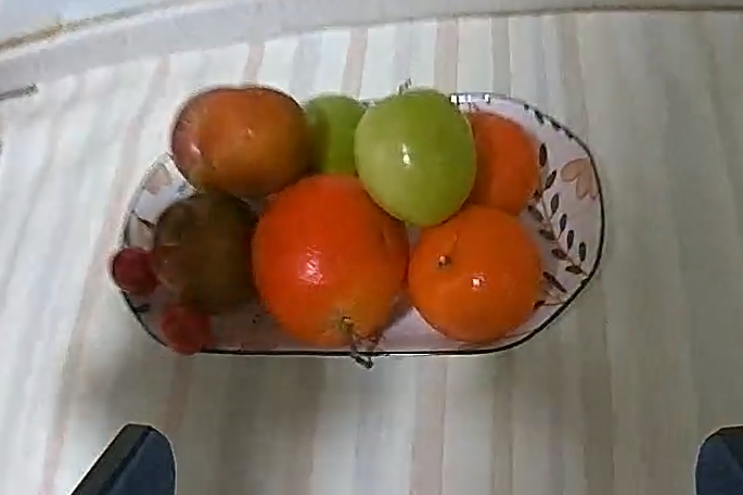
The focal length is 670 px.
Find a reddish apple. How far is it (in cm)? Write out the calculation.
Position in the image: (240, 140)
Edge pixels: (243, 87), (243, 199)
Span in pixels = 199 − 87 = 112 px
True span ≈ 5.3 cm
Depth = focal length × true span ÷ span in pixels = 670 × 5.3 ÷ 112 = 31.7 cm
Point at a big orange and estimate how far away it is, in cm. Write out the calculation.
Position in the image: (330, 257)
Edge pixels: (269, 205), (388, 324)
Span in pixels = √((388 − 269)² + (324 − 205)²) = 168 px
True span ≈ 7.9 cm
Depth = focal length × true span ÷ span in pixels = 670 × 7.9 ÷ 168 = 31.5 cm
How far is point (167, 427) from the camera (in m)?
0.343
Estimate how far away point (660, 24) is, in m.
0.435
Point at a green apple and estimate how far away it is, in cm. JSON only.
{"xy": [417, 154], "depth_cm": 28.5}
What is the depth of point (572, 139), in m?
0.360
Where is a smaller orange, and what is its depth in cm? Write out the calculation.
Position in the image: (476, 274)
Edge pixels: (416, 310), (537, 244)
Span in pixels = √((537 − 416)² + (310 − 244)²) = 138 px
True span ≈ 6.2 cm
Depth = focal length × true span ÷ span in pixels = 670 × 6.2 ÷ 138 = 30.1 cm
